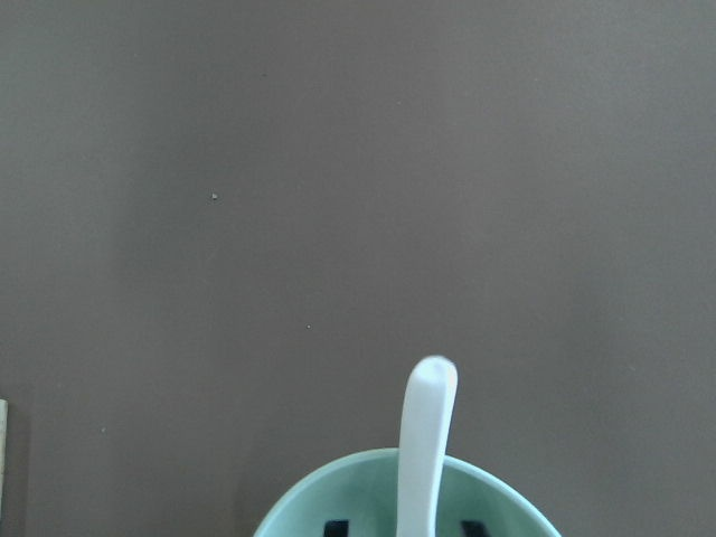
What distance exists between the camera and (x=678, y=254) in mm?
234

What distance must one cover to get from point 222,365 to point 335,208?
10.4 centimetres

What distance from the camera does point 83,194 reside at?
322 millimetres

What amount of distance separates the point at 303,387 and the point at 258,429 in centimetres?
3.2

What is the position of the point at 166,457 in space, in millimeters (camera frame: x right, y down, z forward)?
(-103, 101, 275)

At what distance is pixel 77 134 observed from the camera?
332mm

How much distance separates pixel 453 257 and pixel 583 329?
0.068 metres

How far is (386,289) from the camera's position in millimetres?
263

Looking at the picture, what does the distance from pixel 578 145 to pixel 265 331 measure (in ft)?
0.605

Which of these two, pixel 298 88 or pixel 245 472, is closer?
pixel 245 472

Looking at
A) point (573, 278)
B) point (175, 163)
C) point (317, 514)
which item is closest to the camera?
point (317, 514)

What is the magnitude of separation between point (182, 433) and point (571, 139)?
250 millimetres

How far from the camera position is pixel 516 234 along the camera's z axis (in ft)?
0.830

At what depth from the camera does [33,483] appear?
29.1 centimetres

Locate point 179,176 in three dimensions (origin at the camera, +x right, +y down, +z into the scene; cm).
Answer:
(-10.7, -5.4, 30.7)

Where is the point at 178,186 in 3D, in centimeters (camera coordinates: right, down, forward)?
(-10.7, -4.8, 30.6)

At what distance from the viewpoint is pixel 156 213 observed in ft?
1.005

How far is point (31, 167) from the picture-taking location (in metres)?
0.337

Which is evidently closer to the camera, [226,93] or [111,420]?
[111,420]

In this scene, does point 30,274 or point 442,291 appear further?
point 30,274

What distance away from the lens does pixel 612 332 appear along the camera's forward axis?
0.234 metres

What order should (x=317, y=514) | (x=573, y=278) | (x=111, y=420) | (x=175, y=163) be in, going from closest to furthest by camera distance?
1. (x=317, y=514)
2. (x=573, y=278)
3. (x=111, y=420)
4. (x=175, y=163)

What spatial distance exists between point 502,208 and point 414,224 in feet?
0.146
